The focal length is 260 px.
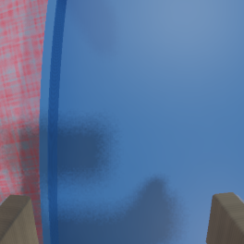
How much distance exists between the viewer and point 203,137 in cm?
14.3

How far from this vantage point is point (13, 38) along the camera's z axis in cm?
13.6

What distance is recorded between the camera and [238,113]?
0.462ft

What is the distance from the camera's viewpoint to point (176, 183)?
149 mm

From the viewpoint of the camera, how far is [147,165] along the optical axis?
0.481 ft

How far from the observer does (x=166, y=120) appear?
0.465 feet

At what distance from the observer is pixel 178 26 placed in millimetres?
132

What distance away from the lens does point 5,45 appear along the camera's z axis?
0.14 meters
